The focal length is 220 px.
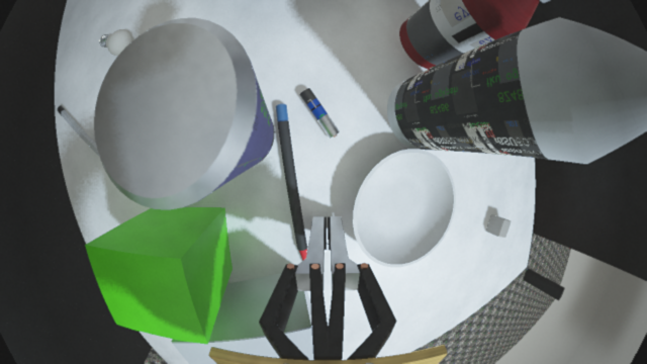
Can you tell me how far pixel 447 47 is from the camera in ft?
0.457

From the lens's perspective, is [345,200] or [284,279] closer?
[284,279]

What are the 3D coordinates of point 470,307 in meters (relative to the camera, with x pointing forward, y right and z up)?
(0.264, 0.239, -0.205)

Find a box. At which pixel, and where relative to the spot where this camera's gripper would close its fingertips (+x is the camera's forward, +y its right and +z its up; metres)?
(245,326), offset (-0.061, -0.058, -0.064)

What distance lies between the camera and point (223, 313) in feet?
0.460

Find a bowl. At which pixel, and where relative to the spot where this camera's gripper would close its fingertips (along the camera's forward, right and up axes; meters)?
[404, 208], offset (0.015, 0.075, 0.011)

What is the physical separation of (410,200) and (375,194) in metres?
0.040

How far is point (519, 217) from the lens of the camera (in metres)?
0.256

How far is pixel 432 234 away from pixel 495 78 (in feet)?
0.542

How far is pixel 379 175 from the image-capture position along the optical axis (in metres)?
0.185

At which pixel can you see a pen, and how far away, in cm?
(291, 178), 17.3 cm

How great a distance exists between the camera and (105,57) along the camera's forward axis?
0.125 m

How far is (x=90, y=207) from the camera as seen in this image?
5.70 inches

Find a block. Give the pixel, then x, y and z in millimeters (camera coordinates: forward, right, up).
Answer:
(165, 271), at (83, -78, -44)

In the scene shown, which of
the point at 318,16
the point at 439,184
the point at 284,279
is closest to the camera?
the point at 284,279

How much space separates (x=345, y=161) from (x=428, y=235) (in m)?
0.113

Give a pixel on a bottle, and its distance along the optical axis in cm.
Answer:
(527, 98), 5.9 cm

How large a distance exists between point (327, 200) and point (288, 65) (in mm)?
121

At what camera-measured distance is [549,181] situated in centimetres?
30.6

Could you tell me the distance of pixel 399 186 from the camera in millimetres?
198

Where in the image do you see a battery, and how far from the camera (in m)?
[319, 112], 0.169 m

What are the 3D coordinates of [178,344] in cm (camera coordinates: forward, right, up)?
(10.6, -10.5, -11.8)
